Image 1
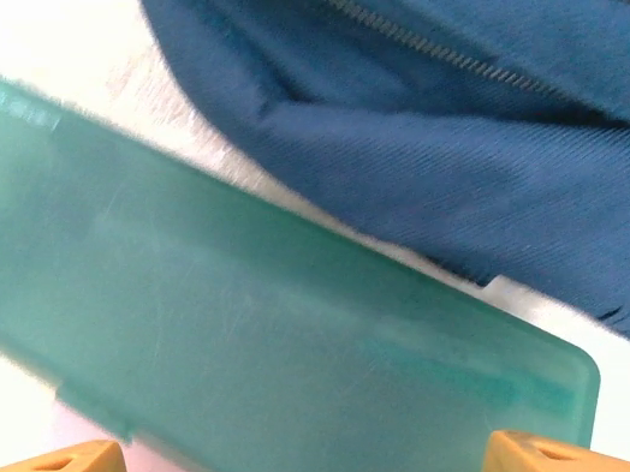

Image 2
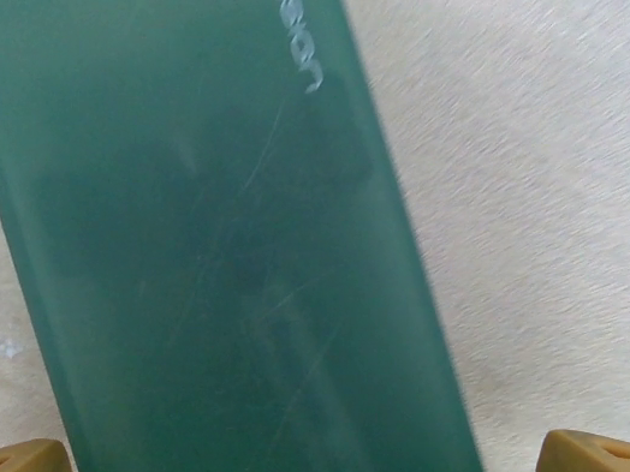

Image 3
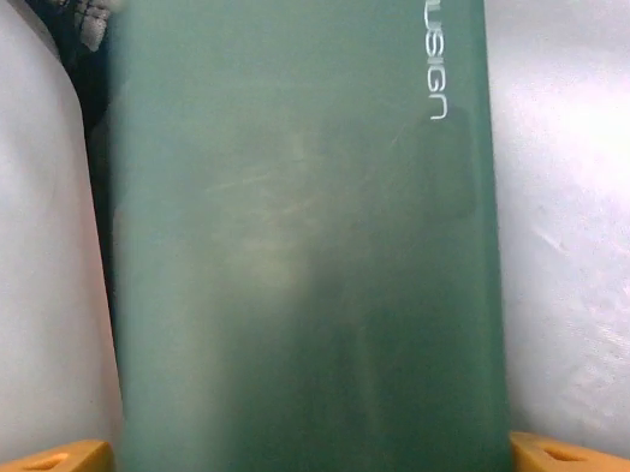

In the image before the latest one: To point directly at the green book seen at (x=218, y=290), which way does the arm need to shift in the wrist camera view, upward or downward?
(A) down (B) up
B

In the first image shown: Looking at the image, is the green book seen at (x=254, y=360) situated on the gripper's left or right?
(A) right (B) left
B

